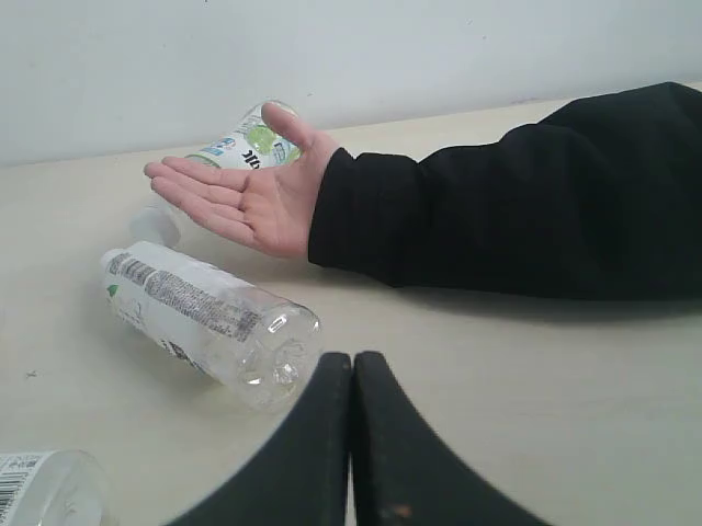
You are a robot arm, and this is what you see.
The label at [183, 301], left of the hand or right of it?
left
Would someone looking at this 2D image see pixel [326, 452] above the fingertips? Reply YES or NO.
NO
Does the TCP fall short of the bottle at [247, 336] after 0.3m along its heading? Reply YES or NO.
NO
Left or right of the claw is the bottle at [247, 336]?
left
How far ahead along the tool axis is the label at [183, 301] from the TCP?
20cm
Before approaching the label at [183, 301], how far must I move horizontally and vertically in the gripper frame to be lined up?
left 10cm / down 8cm
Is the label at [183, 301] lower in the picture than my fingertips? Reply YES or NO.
NO
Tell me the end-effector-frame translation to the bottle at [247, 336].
left 5cm / down 8cm / forward 16cm
